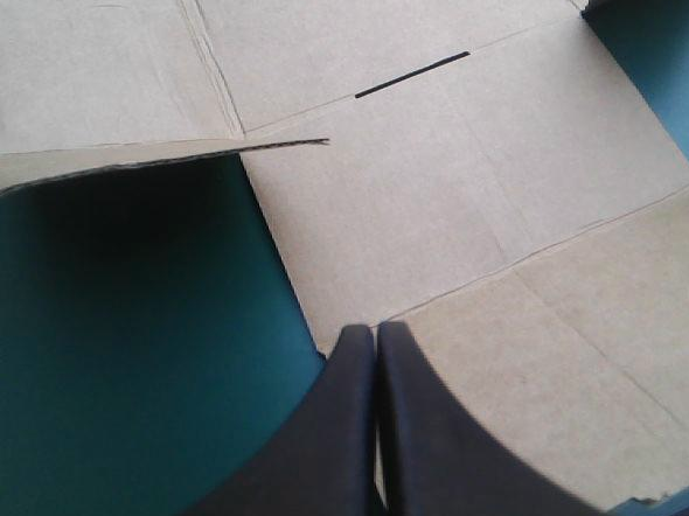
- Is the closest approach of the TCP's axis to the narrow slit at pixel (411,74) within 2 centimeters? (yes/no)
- no
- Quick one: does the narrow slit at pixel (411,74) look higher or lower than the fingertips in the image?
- higher
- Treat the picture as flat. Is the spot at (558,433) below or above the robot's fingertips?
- below
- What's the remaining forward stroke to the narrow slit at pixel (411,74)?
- 0.174 meters
